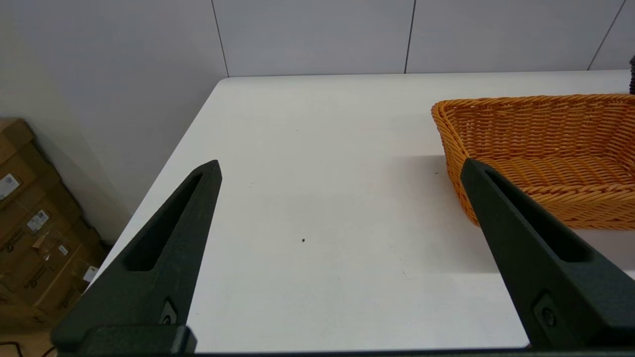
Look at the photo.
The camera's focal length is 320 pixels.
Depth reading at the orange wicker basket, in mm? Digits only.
450
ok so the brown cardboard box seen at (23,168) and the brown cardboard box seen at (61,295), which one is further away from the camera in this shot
brown cardboard box seen at (61,295)
